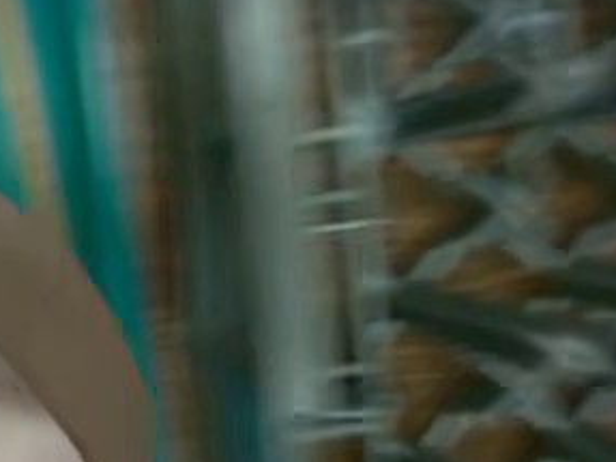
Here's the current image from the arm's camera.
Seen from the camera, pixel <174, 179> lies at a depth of 20.9 cm.
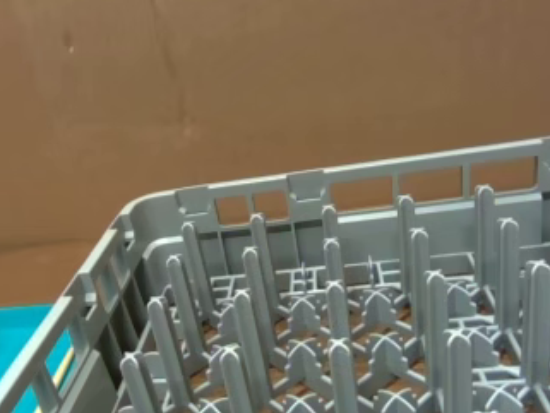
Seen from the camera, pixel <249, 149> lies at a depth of 61.0 cm.
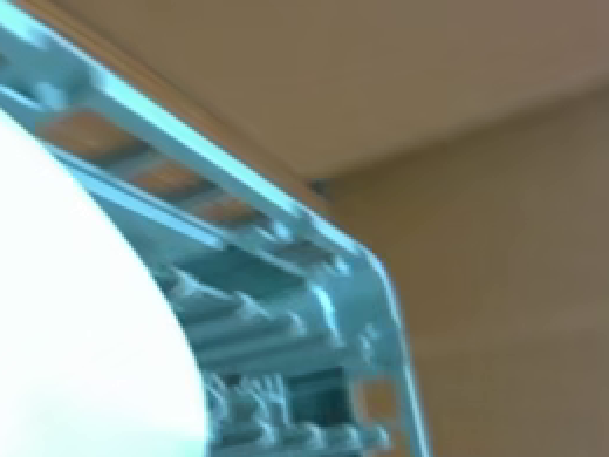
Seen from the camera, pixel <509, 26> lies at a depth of 57.1 cm.
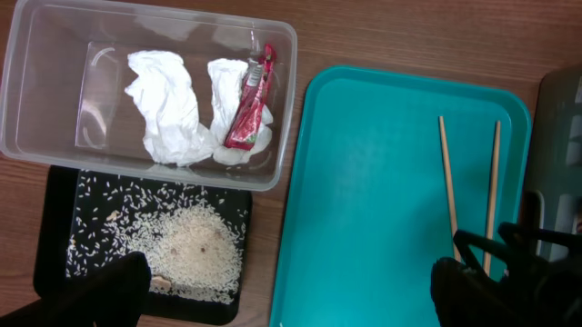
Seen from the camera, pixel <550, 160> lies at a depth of 36.9 cm.
